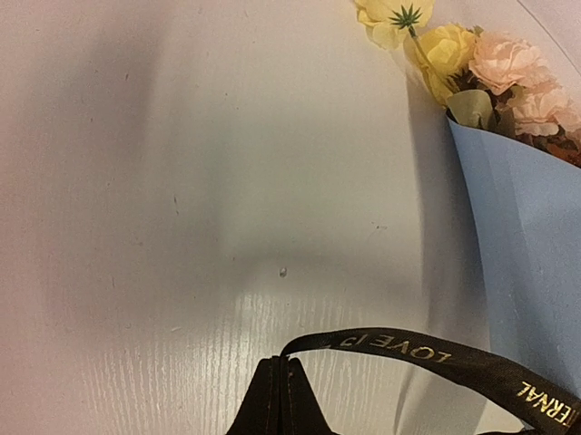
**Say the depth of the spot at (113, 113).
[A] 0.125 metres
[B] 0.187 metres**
[A] 0.125 metres

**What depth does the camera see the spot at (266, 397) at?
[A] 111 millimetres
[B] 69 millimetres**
[B] 69 millimetres

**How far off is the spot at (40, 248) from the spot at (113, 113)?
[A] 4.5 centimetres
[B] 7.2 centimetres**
[B] 7.2 centimetres

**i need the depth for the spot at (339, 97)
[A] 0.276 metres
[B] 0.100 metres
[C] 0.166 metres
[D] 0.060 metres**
[C] 0.166 metres

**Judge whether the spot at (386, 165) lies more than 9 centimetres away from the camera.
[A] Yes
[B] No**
[A] Yes

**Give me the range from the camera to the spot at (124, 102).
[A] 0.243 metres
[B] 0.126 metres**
[B] 0.126 metres

